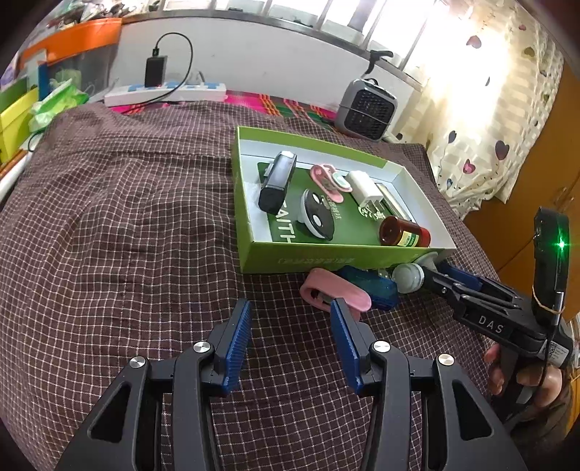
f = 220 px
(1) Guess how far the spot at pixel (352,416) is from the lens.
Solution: roughly 10.7 cm
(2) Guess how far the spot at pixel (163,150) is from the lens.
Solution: roughly 19.1 cm
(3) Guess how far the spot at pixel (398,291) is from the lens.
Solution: roughly 16.8 cm
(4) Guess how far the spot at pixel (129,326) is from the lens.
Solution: roughly 9.9 cm
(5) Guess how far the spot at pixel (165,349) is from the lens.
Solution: roughly 10.0 cm
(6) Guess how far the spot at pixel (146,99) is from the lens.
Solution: roughly 28.2 cm
